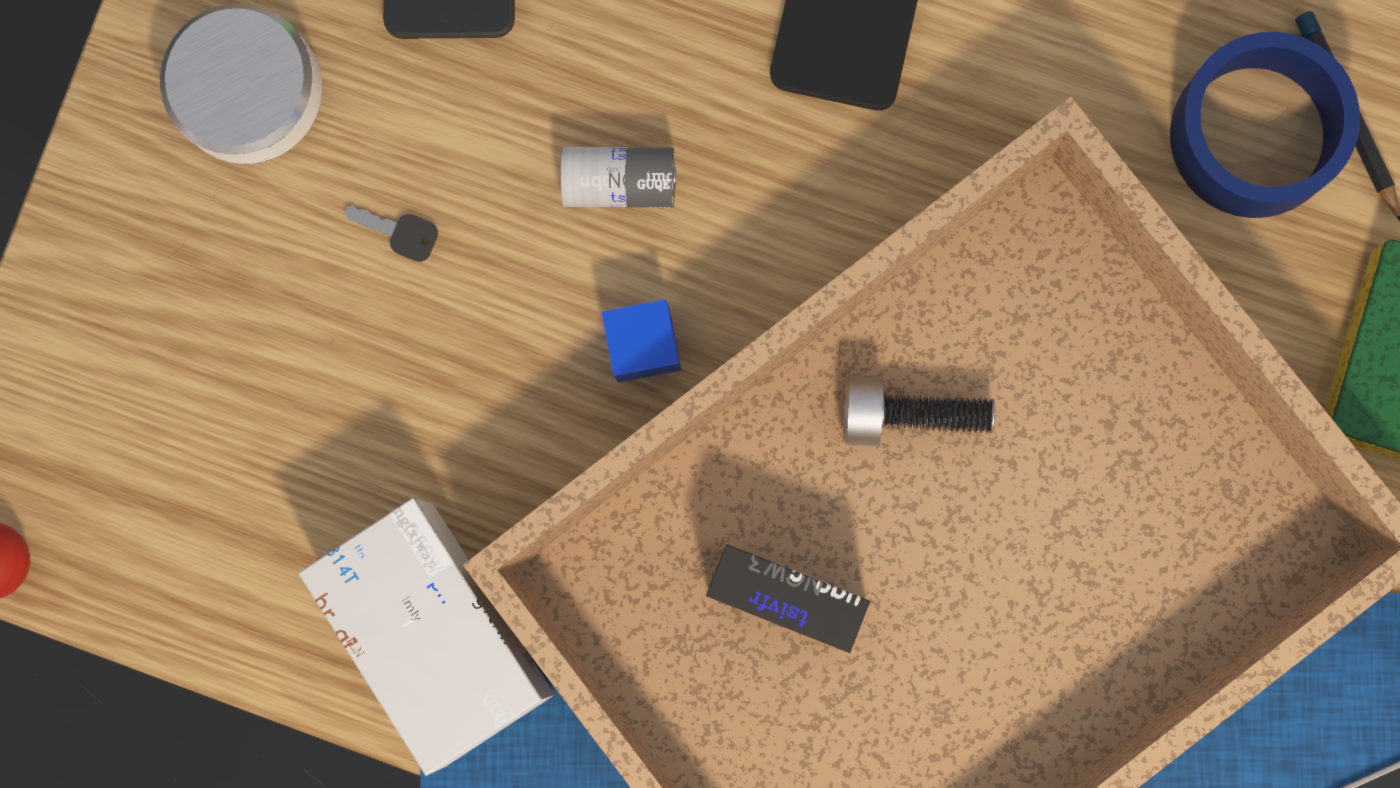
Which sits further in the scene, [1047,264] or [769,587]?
[1047,264]

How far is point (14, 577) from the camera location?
1227 millimetres

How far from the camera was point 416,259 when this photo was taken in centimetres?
126.2

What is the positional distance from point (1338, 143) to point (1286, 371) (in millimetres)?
135

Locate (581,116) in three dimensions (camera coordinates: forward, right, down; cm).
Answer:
(127.0, -6.7, -15.6)

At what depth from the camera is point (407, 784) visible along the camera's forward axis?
186.8cm

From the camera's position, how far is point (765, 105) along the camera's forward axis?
1.266 meters

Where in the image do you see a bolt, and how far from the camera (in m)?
(881,411), 1.203 m

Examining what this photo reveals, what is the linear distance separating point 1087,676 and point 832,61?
1.201 ft

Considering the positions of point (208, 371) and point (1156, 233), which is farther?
point (208, 371)

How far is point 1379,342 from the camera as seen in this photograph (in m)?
1.207

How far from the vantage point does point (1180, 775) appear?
1.219 metres

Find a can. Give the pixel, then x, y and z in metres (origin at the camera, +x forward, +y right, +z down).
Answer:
[241, 83], at (1.243, -0.252, -0.171)

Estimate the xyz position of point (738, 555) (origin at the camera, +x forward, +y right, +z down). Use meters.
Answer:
(1.168, 0.020, 0.084)

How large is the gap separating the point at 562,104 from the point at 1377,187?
1.487 ft

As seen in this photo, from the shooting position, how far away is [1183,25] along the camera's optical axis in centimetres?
126.1

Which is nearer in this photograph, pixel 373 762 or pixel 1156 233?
pixel 1156 233

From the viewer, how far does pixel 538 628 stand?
3.824ft

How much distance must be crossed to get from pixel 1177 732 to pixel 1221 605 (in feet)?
0.339
